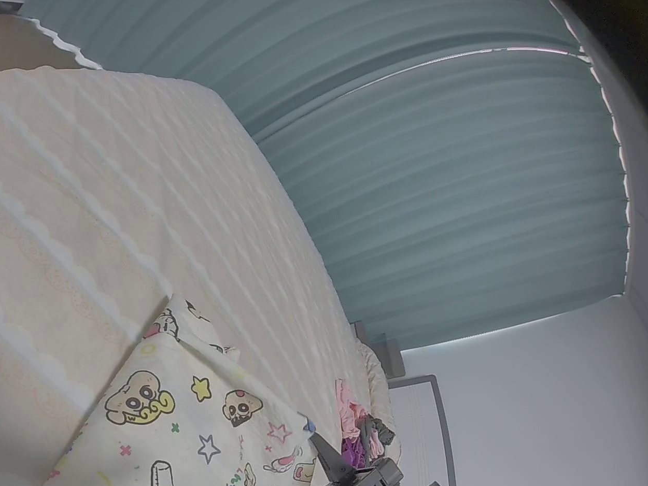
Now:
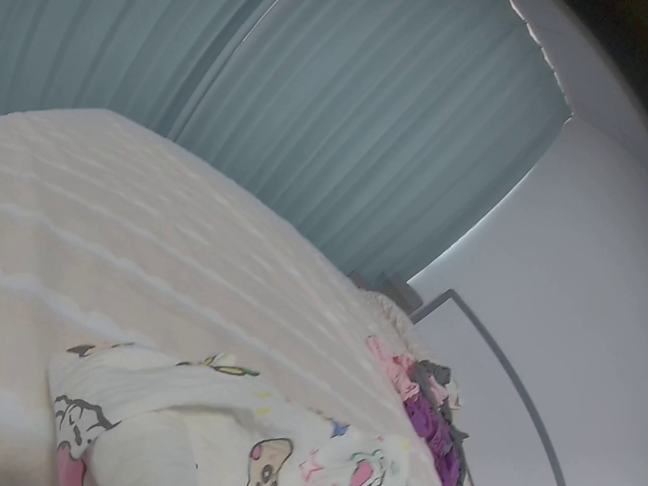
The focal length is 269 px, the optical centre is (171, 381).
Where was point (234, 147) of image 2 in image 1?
[307, 171]
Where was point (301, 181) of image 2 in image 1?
[351, 226]
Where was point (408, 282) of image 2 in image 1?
[402, 352]
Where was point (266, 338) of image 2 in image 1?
[261, 347]
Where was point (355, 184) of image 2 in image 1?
[395, 251]
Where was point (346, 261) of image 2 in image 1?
[356, 310]
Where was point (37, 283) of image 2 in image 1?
[155, 265]
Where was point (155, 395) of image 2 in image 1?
[210, 355]
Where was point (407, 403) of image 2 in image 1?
[345, 441]
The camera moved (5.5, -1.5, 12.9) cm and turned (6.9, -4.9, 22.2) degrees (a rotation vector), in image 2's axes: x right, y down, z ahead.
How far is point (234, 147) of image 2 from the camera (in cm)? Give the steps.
In image 1: (307, 171)
Lens distortion: too large to triangulate
Depth by eye ≈ 103.1 cm
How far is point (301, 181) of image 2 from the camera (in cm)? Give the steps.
In image 1: (351, 226)
Lens distortion: too large to triangulate
Depth by eye ≈ 111.1 cm
